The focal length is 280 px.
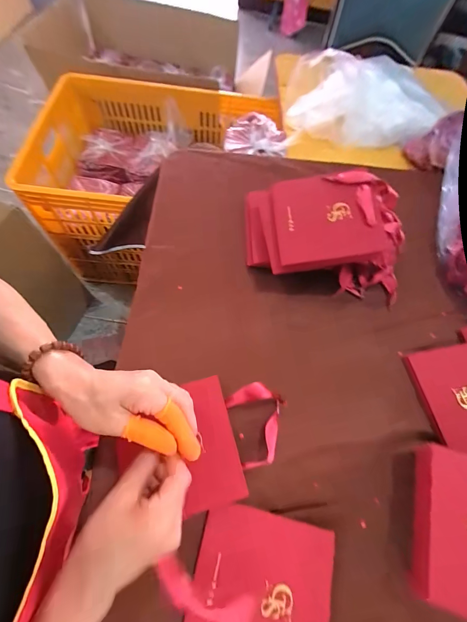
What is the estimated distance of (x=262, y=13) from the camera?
79.27 inches

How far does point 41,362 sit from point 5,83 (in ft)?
6.63

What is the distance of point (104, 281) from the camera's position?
39.31 inches

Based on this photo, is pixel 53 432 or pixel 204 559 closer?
pixel 53 432

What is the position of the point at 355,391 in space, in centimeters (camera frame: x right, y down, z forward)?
(16.9, 11.1, 38.9)

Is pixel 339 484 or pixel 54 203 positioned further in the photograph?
pixel 54 203

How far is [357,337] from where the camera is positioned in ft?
1.38

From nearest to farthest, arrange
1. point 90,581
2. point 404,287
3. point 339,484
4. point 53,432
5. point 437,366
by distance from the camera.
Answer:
point 90,581, point 53,432, point 339,484, point 437,366, point 404,287

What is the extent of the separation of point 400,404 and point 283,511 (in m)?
0.20

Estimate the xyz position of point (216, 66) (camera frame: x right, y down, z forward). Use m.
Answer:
(-0.070, -1.000, 1.149)

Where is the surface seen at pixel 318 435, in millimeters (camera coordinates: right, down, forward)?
(114, 167, 378)

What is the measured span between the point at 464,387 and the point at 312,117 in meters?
0.64

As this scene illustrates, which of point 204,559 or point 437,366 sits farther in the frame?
point 437,366

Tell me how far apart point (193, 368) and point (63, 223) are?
1.925 feet

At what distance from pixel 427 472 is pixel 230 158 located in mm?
574

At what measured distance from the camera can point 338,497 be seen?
0.34 m

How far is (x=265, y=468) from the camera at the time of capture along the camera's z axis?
13.92 inches

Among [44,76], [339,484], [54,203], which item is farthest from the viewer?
[44,76]

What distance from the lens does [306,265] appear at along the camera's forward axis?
15.26 inches

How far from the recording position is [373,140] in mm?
672

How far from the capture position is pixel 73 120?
926 millimetres

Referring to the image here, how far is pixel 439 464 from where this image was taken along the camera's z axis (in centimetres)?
31.2

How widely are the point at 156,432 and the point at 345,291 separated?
0.34 meters
